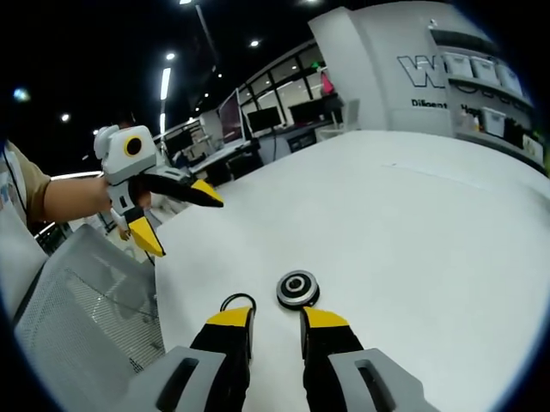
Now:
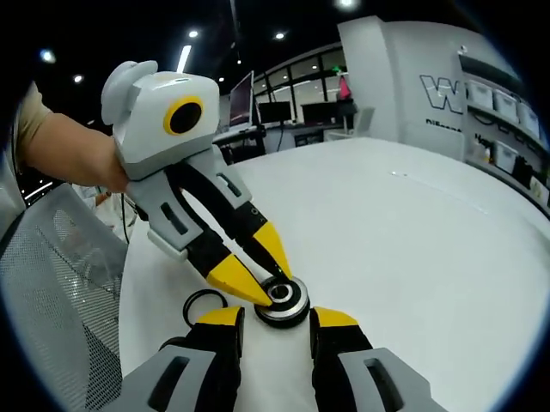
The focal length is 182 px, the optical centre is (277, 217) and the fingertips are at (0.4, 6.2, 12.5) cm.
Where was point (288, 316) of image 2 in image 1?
[302, 300]
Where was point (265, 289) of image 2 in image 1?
[284, 283]
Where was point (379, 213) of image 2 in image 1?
[373, 205]
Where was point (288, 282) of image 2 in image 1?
[300, 275]
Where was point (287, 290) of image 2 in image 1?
[300, 281]
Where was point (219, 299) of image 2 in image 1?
[248, 300]
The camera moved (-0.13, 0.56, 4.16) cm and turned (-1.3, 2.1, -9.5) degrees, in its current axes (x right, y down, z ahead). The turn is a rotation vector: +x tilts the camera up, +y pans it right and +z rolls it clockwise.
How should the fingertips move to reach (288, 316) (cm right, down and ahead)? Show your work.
Match in image 1: (302, 300)
Lens distortion: too large to triangulate
Depth ≈ 11.6 cm
Right of the camera ≈ 0.8 cm
Down from the camera ≈ 7.0 cm
Offset = (right, down, depth) - fingertips = (0.8, 7.0, 11.6) - (0.4, 6.2, 12.5) = (0.4, 0.8, -0.9) cm
Between the fingers? yes
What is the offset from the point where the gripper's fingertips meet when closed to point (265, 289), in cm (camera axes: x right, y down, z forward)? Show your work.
Match in image 1: (284, 283)
Lens distortion: small
Corrected for the turn = (284, 283) rotated by (1.3, -2.1, 9.5) degrees = (267, 278)
Parallax in y = 278 - 289 = -11 px
Pixels from centre = 278 - 217 = 61 px
Depth = (focal length × move down - pixels from centre × move ahead) / parallax = (182 × 0.56 - 61 × 4.16) / (-11) = (101.92 - 253.76) / (-11) = -151.84 / (-11) = 13.8 cm
Right of the camera ≈ -0.9 cm
Down from the camera ≈ 5.8 cm
Offset = (right, down, depth) - fingertips = (-0.9, 5.8, 13.8) - (0.4, 6.2, 12.5) = (-1.3, -0.4, 1.3) cm
Between the fingers? maybe
